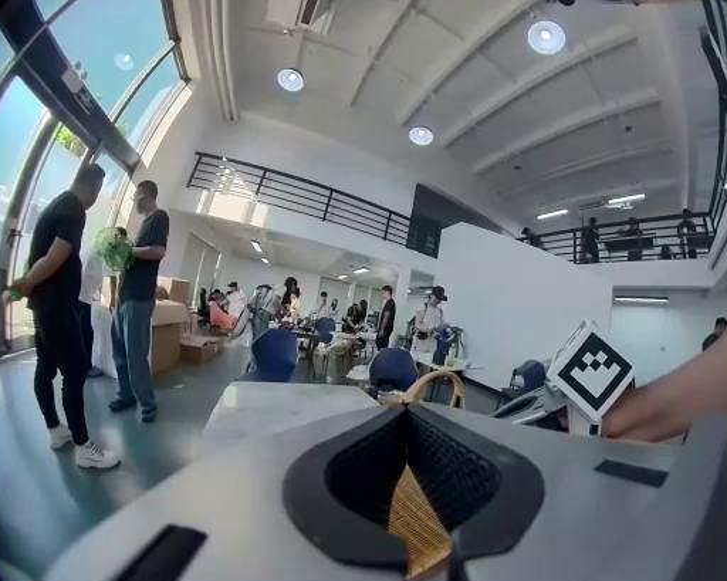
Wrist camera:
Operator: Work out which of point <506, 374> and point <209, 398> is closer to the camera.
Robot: Point <209, 398>.
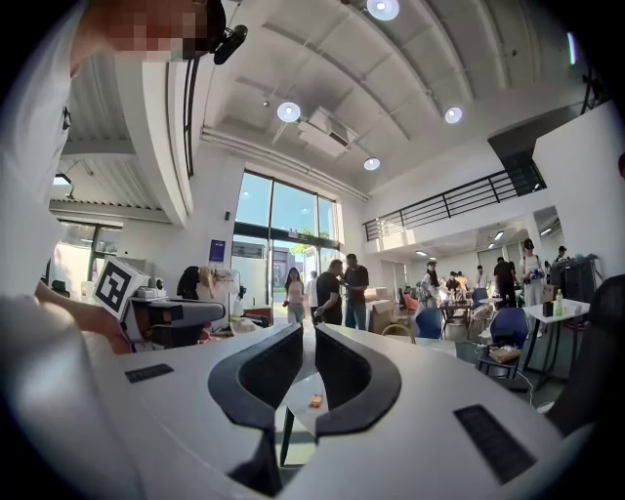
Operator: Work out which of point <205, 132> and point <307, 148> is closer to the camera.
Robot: Point <205, 132>.
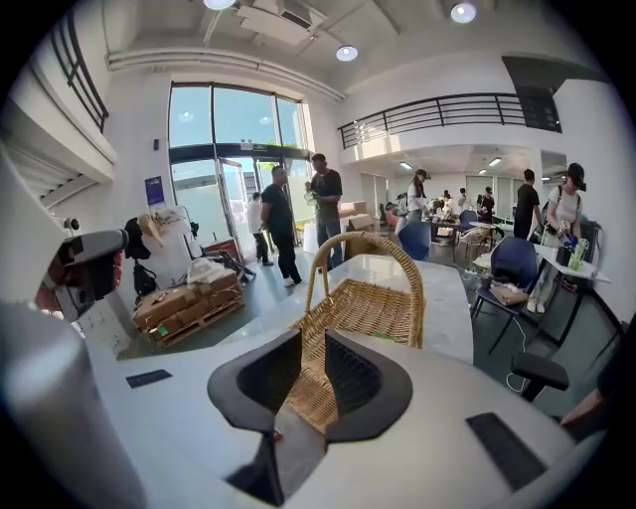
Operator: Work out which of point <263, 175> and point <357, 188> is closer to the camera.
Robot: Point <263, 175>.
